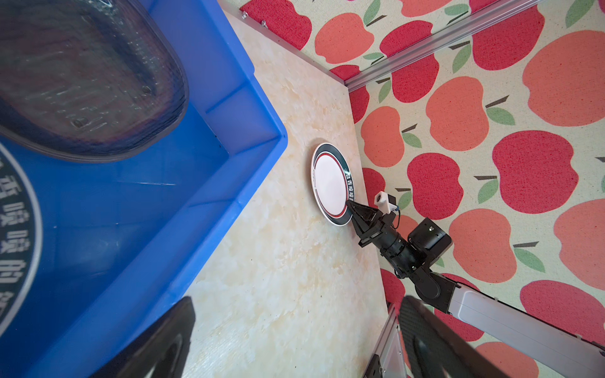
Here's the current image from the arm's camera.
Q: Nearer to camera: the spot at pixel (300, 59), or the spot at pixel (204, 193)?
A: That would be the spot at pixel (204, 193).
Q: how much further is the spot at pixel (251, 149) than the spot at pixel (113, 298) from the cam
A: Looks like 10.6 centimetres.
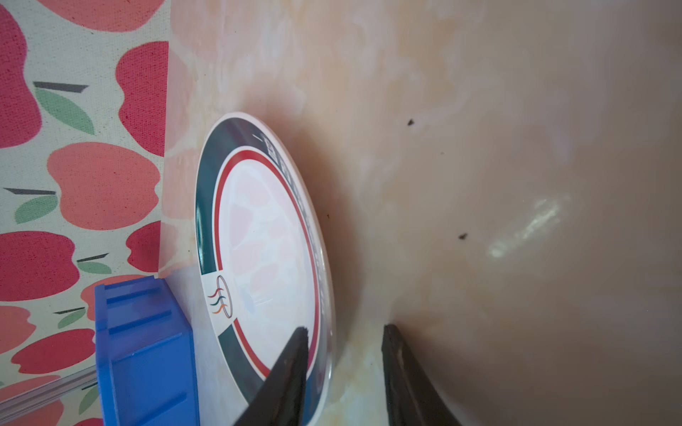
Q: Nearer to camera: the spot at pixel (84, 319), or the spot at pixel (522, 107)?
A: That would be the spot at pixel (522, 107).
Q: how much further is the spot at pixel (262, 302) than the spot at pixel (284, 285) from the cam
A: Looks like 2.2 centimetres.
